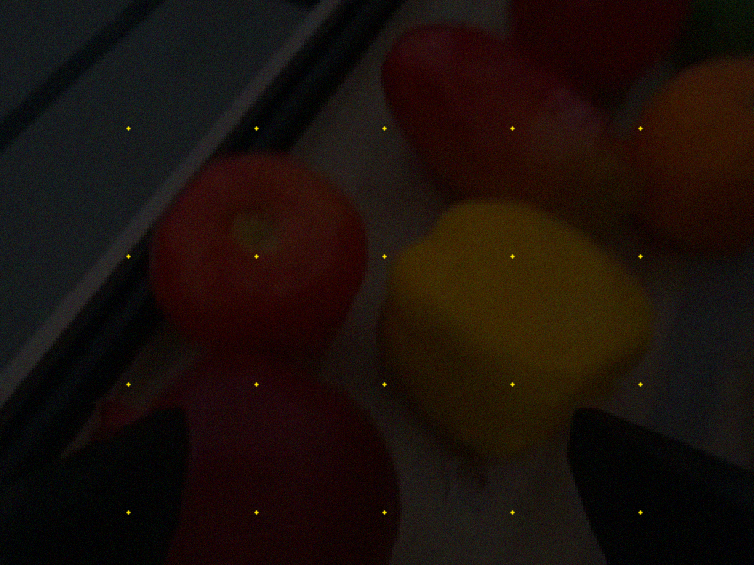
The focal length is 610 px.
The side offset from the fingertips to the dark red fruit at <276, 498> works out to 23 mm to the left.
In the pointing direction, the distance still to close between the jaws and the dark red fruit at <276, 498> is 10 mm.
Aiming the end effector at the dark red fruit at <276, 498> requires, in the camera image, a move down.
